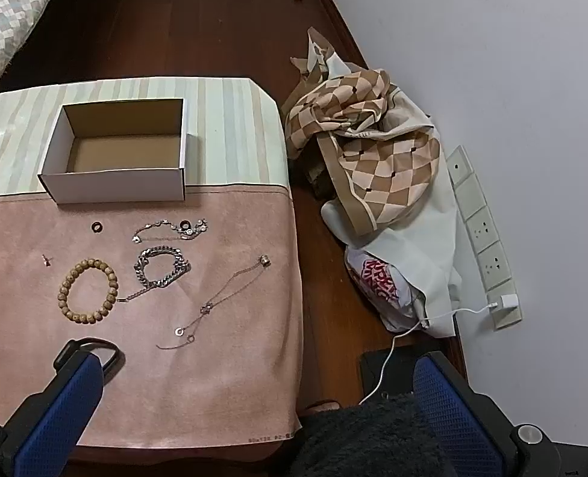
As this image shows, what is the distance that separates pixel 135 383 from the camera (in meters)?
0.354

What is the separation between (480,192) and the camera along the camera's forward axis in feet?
2.593

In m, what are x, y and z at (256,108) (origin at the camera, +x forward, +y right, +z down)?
(0.550, -0.055, -0.202)

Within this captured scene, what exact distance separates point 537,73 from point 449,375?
2.449ft

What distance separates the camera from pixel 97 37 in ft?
3.927

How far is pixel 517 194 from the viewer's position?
67.8 centimetres

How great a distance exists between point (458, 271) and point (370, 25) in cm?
95.2

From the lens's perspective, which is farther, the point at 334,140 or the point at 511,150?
the point at 334,140

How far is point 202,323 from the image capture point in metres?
0.402

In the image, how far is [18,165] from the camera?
42.8cm

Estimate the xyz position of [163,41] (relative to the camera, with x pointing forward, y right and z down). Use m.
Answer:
(1.245, -0.492, -0.779)

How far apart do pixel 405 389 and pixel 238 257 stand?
2.029 feet

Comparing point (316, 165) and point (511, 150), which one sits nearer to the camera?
point (511, 150)

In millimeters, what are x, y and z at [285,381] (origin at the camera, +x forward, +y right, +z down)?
(399, -8, 161)

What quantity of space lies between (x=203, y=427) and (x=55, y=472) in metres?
0.323

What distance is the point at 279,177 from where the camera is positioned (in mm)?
513

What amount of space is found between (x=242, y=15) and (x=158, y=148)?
50.16 inches

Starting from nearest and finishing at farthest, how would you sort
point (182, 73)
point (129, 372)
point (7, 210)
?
1. point (129, 372)
2. point (7, 210)
3. point (182, 73)

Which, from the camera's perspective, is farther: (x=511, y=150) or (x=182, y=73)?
(x=182, y=73)

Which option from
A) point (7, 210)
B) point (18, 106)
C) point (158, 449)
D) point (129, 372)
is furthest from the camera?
point (18, 106)

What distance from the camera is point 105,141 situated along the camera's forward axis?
475 millimetres

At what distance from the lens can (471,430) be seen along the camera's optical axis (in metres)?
0.074

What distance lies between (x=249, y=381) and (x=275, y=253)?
0.160 m
